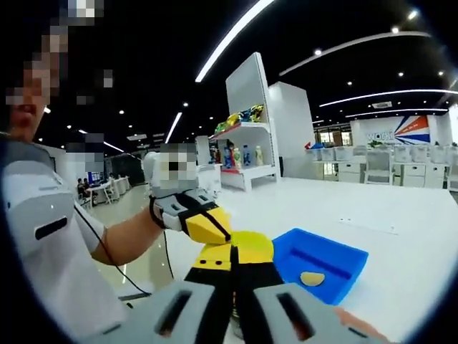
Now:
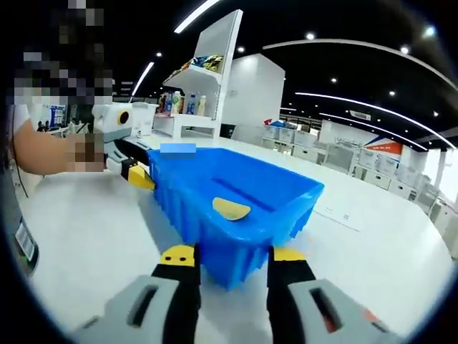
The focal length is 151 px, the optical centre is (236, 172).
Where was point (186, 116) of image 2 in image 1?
[251, 170]
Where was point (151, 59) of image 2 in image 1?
[178, 110]
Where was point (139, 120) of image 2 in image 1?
[208, 180]
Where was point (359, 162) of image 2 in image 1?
[396, 159]
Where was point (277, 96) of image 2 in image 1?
[306, 116]
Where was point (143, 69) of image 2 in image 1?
[172, 121]
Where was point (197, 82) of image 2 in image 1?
[247, 133]
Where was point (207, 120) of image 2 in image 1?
[268, 168]
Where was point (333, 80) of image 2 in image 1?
[349, 83]
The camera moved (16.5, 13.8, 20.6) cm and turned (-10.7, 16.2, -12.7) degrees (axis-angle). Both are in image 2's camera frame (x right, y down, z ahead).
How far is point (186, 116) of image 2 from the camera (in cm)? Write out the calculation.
Match in image 1: (251, 170)
Lens distortion: too large to triangulate
Estimated depth ≈ 95.0 cm
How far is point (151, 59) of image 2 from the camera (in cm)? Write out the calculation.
Match in image 1: (178, 110)
Lens distortion: too large to triangulate
Estimated depth ≈ 287.4 cm
